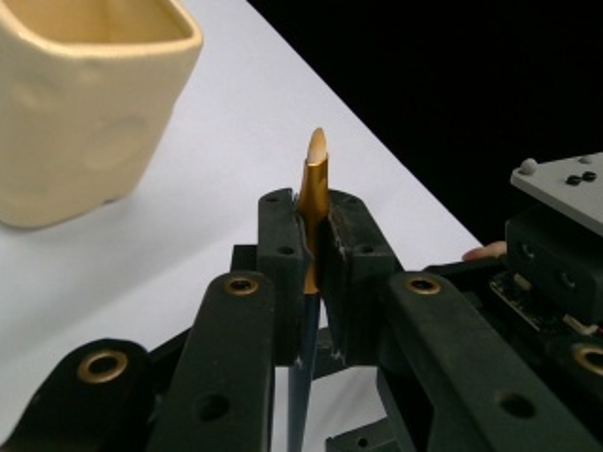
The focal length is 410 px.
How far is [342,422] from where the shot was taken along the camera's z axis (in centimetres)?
23.9

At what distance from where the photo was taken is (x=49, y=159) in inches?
6.25

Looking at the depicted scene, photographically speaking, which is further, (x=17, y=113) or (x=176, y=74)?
(x=176, y=74)

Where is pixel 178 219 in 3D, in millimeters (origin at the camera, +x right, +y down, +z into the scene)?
(-78, -4, 255)

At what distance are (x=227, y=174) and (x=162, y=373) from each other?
0.246m

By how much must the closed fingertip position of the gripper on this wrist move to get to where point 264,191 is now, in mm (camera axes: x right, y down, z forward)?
(-28, -22, 209)

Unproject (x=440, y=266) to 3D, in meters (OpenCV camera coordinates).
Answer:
(0.068, 0.020, 0.206)

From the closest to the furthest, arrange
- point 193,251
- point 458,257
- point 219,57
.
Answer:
point 193,251
point 219,57
point 458,257

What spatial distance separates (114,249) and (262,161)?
15.3cm

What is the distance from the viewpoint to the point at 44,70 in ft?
0.417

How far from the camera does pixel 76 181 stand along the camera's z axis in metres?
0.182

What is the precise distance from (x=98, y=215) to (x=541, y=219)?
218 millimetres

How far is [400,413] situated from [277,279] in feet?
0.107

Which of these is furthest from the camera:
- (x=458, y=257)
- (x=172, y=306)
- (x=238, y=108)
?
(x=458, y=257)

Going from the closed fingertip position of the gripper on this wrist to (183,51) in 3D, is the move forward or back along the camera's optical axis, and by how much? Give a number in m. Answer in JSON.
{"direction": "forward", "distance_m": 0.056}

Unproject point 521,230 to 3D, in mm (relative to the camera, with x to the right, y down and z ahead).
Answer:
(88, 2, 169)

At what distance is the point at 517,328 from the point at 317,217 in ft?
0.383

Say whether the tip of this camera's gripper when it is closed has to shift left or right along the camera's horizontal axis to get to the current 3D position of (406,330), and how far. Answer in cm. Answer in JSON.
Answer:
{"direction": "right", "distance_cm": 1.8}

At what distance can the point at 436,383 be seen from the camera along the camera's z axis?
2.30 inches

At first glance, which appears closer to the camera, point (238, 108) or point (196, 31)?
point (196, 31)

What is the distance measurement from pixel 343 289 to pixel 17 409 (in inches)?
6.10

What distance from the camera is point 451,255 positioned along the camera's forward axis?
16.56 inches

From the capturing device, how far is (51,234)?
0.204m

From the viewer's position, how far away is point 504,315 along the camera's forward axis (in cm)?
17.7

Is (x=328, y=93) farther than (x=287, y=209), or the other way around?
(x=328, y=93)

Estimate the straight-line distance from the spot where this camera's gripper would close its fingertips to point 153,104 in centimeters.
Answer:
10.6

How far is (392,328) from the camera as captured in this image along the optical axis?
0.074 m
